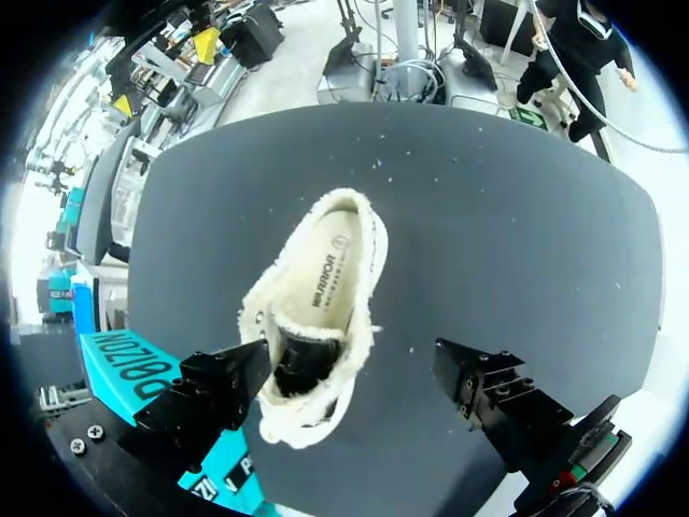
Prompt: Distance of the surface at column 415, row 301 relative to the surface at column 298, row 181? Report lengths in inches. A rough figure will do. Digits only.
Response: 7

Prompt: how far away is the surface at column 371, row 184 from the camera in this shot
Report lengths in inches. A rough figure will do. Digits only.
Response: 9

Prompt: between the surface at column 287, row 112 and the surface at column 277, row 305 which is further from camera
Response: surface at column 287, row 112

Prompt: Of the surface at column 415, row 301 and the surface at column 298, row 181, which has the smaller depth?
Response: surface at column 415, row 301

